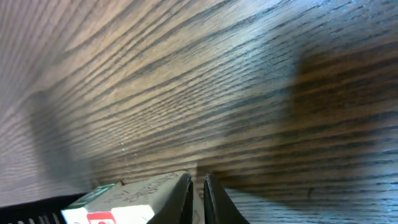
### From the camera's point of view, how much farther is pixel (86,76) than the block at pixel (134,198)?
3.2 cm

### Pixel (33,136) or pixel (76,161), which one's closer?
pixel (76,161)

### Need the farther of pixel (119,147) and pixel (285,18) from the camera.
pixel (119,147)

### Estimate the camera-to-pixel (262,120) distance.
8.2 cm

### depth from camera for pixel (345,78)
6.6 cm

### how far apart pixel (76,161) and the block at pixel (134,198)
9.8 cm

